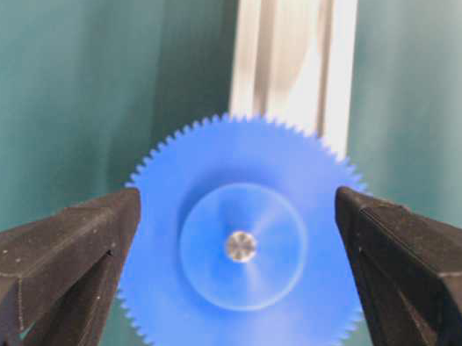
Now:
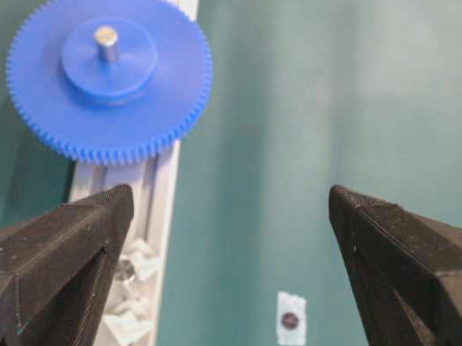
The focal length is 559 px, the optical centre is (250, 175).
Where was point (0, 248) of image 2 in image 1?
on the gripper
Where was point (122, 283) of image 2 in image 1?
out of view
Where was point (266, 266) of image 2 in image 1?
out of view
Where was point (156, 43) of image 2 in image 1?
[301, 217]
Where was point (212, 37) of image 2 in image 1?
[361, 113]
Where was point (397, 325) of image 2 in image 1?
on the gripper
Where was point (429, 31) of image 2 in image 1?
out of view
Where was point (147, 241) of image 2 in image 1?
out of view
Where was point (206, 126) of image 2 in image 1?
hidden
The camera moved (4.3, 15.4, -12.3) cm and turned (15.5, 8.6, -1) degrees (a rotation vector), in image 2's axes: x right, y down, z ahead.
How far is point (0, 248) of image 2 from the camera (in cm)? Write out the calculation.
In image 1: it moves with the camera, so can't triangulate
Depth by eye ≈ 11.1 cm
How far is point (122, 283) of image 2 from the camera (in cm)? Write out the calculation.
In image 1: out of view, so can't triangulate
Depth by eye ≈ 29.6 cm
